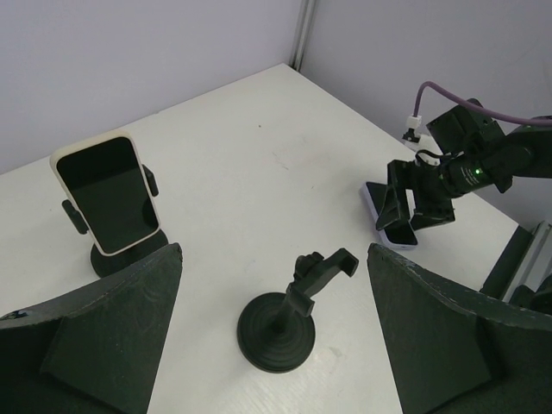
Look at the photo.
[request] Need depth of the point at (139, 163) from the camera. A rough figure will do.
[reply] around 35 cm
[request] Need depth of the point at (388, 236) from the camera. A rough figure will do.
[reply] around 60 cm
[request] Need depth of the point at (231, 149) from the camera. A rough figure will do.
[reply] around 70 cm
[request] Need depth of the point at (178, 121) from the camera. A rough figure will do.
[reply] around 72 cm
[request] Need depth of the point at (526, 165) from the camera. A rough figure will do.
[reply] around 40 cm
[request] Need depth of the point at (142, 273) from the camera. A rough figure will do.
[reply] around 11 cm
